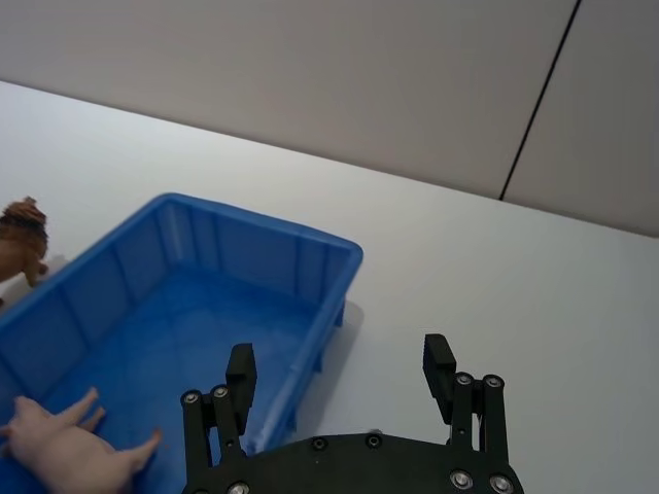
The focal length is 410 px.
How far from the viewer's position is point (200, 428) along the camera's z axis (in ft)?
0.45

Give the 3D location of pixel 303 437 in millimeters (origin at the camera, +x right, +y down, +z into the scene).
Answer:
(-16, 121, 257)

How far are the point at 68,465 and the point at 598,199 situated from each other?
0.54 metres

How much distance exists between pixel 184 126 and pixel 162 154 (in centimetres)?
9.3

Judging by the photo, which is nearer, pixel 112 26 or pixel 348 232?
pixel 348 232

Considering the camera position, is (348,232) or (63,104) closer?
(348,232)

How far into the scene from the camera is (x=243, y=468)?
0.11 meters

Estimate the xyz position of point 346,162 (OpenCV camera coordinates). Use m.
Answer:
(0.025, -0.116, 0.549)

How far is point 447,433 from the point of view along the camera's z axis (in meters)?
0.27

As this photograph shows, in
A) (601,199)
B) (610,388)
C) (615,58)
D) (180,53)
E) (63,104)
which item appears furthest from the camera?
(63,104)

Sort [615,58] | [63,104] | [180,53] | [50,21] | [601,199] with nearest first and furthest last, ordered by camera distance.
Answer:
[615,58]
[601,199]
[180,53]
[50,21]
[63,104]

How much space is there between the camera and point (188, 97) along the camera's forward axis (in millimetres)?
577

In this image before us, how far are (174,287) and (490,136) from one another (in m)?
0.38

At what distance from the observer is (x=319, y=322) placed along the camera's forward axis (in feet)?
0.79

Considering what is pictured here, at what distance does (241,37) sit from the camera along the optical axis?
0.50 metres

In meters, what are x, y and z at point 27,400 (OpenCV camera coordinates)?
(-0.178, 0.091, 0.237)

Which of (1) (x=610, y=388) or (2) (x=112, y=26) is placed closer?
(1) (x=610, y=388)

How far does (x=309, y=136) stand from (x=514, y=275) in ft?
1.02

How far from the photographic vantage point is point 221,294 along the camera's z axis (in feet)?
1.12

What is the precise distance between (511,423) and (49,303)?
1.014ft

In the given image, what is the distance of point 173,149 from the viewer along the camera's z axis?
53.9cm

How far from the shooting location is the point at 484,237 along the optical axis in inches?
17.12

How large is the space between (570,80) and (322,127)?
11.10 inches
